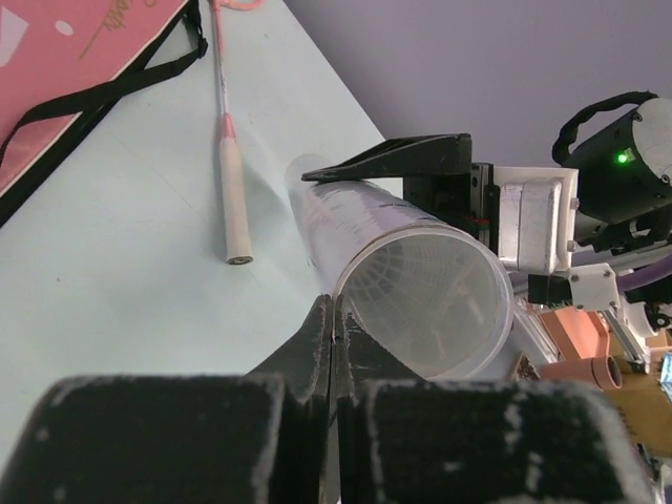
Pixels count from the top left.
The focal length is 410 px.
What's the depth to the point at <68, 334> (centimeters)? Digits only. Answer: 35.9
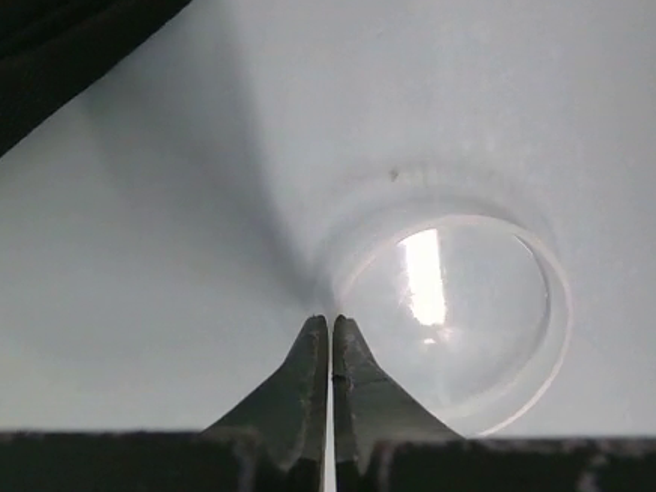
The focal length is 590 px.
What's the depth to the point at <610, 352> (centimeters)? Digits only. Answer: 16.9
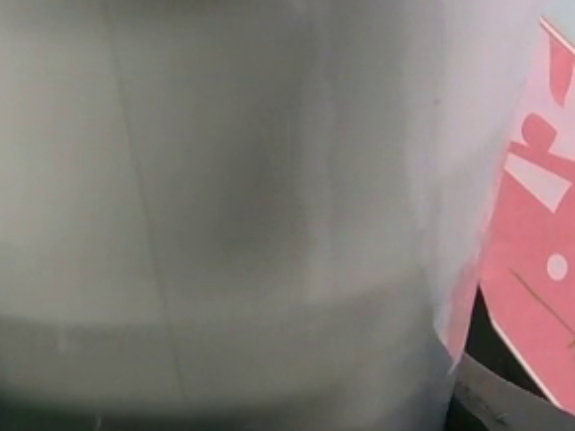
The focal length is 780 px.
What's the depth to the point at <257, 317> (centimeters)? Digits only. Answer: 7.0
